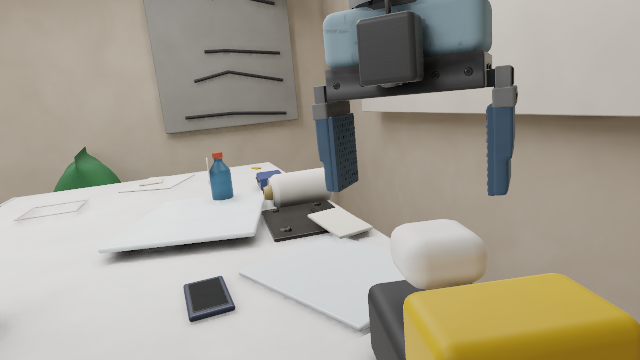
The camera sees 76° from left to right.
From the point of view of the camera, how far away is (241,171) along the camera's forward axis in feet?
6.19

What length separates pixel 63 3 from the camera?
265.4 centimetres

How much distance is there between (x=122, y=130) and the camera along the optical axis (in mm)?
2887

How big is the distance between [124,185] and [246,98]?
56.64 inches

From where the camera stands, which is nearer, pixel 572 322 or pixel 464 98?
pixel 572 322

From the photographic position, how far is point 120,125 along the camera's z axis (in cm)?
287.7

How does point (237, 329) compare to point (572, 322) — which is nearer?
point (572, 322)

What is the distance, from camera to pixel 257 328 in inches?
22.49

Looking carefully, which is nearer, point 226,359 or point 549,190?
point 226,359

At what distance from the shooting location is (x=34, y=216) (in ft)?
4.53

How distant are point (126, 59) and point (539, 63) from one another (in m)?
2.61

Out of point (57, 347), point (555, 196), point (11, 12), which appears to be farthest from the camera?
point (11, 12)

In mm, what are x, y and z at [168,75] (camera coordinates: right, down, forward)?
(-1067, -736, 2867)

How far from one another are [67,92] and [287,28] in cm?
159.3

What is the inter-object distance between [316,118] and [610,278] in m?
1.36

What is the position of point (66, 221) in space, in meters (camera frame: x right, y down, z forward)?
(-0.792, 0.130, 1.271)

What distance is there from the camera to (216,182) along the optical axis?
1.27 meters

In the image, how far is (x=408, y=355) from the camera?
0.29 meters

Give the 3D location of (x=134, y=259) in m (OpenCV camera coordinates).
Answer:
(-0.404, 0.173, 0.886)

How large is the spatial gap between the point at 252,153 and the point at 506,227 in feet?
6.78

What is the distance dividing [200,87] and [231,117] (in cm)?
30.3

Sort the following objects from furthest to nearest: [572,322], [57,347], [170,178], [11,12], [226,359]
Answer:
[11,12]
[170,178]
[57,347]
[226,359]
[572,322]

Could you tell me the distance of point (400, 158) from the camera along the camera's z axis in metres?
2.37
